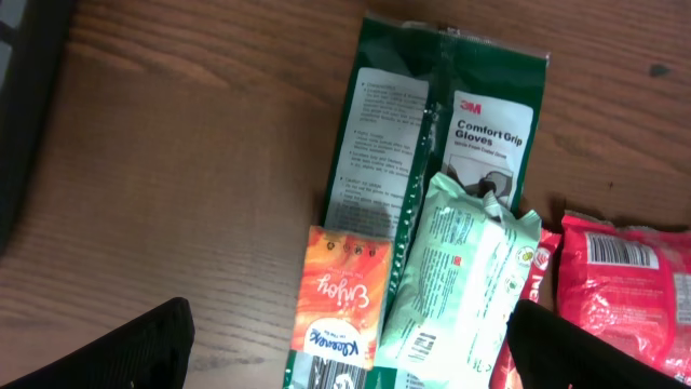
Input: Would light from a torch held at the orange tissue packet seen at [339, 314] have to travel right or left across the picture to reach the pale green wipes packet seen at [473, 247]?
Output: Right
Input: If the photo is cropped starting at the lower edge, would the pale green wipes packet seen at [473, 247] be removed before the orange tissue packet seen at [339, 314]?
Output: No
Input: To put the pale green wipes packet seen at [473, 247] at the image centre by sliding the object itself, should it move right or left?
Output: Left
